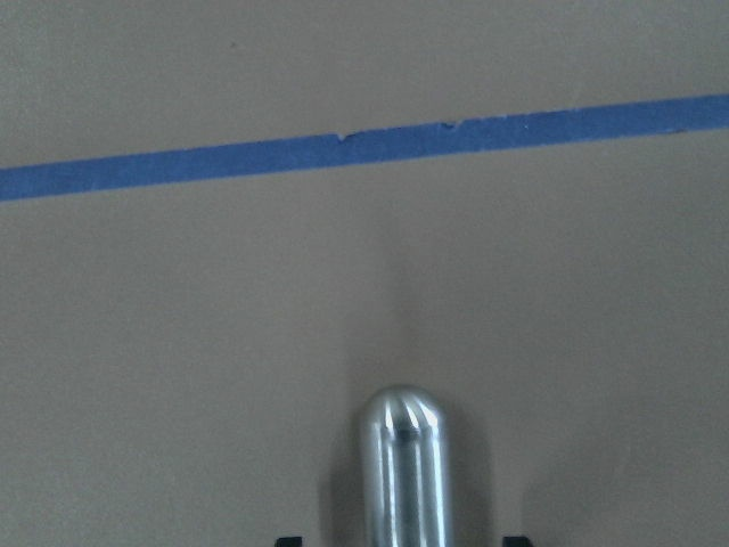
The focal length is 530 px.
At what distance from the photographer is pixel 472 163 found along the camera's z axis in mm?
157

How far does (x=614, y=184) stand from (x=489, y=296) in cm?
5.0

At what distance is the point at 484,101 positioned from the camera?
157 mm

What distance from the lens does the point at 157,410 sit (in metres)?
0.162

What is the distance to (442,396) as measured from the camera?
0.159m

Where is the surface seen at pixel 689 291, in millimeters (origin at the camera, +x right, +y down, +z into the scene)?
(96, 4, 157)

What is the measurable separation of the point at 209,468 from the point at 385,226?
0.300ft

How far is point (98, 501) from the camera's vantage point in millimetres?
163

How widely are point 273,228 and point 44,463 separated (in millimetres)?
102

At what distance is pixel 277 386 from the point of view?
0.161 metres

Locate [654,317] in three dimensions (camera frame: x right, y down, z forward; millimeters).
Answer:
(86, 12, 157)

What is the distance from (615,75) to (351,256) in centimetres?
9.4

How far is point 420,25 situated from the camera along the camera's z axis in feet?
0.515

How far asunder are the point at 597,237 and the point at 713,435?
0.069m

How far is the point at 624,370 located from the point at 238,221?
12.4 centimetres

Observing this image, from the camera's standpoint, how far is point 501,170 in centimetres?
15.7

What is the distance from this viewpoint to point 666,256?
15.6 centimetres

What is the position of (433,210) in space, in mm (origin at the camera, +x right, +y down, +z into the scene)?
(20, -20, 158)
